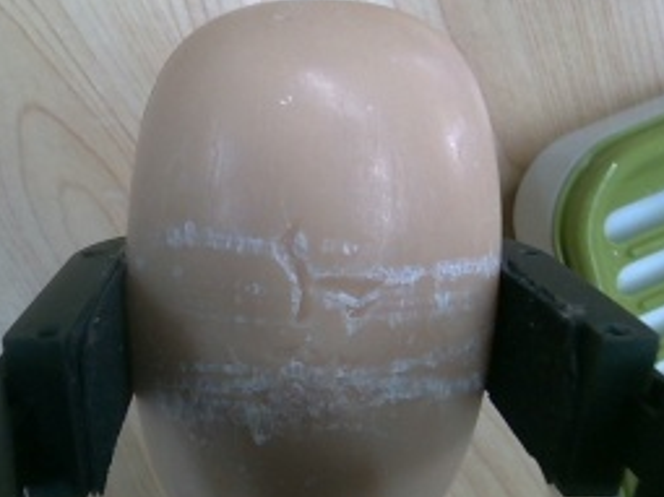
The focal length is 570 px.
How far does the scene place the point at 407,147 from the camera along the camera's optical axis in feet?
0.240

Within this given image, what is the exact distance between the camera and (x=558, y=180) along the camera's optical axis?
144 millimetres

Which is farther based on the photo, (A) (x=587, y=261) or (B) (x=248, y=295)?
(A) (x=587, y=261)

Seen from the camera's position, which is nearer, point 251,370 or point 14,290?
point 251,370

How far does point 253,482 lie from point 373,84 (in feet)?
0.186

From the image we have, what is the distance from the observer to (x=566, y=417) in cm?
7.6

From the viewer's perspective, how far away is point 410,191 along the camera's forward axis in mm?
73

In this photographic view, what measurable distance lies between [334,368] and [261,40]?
4.4cm

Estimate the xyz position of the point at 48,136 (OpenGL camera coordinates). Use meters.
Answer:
(-0.073, 0.029, -0.140)

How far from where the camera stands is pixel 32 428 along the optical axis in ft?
0.214

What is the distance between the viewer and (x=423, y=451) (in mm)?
82

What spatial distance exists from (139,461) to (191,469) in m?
0.093

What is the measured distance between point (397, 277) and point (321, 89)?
0.083ft

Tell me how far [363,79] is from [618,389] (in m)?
0.050

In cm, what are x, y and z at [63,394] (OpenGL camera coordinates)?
(-3.2, -1.7, -6.4)

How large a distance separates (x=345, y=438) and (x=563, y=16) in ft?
0.460

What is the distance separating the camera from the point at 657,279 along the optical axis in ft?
0.590

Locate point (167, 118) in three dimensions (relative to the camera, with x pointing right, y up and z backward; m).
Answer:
(-0.022, 0.017, -0.074)

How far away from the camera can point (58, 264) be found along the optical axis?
0.146 m

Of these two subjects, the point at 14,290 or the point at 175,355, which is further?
the point at 14,290

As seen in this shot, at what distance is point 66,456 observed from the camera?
2.62 inches
